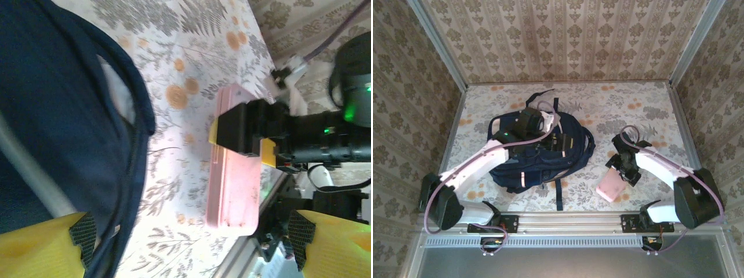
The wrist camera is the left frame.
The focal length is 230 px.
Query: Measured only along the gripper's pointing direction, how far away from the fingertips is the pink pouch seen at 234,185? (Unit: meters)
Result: 0.159 m forward.
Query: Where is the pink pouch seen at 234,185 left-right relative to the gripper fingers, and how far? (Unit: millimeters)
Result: From here, 57 mm right.
